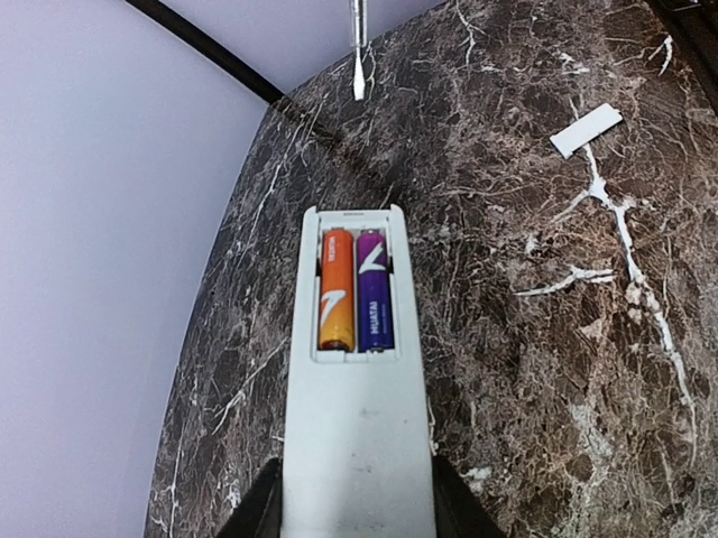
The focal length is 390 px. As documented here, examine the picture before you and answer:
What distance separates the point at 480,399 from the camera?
238 mm

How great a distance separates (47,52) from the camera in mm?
461

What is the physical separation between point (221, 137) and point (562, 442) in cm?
77.2

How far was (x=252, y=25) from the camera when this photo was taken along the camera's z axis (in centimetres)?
67.1

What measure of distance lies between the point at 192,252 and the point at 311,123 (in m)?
0.312

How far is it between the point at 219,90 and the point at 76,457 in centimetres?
75.9

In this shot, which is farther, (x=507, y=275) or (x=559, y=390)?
(x=507, y=275)

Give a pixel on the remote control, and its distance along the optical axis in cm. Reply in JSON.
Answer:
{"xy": [357, 438], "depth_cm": 8.4}

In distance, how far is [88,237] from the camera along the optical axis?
520 mm

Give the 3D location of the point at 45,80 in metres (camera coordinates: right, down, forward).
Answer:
(-0.527, -0.329, 0.463)

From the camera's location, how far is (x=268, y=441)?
14.09 inches

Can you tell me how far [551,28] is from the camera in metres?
0.319

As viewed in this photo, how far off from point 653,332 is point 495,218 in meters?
0.151

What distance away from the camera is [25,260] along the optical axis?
0.438 meters

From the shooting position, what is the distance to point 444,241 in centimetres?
31.4

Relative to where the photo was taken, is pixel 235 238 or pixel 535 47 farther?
pixel 235 238

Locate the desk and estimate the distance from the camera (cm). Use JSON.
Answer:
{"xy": [539, 337], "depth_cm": 22.8}

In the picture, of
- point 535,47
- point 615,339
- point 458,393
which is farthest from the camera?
point 535,47

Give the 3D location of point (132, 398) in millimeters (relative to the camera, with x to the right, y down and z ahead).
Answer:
(-354, 210, 538)
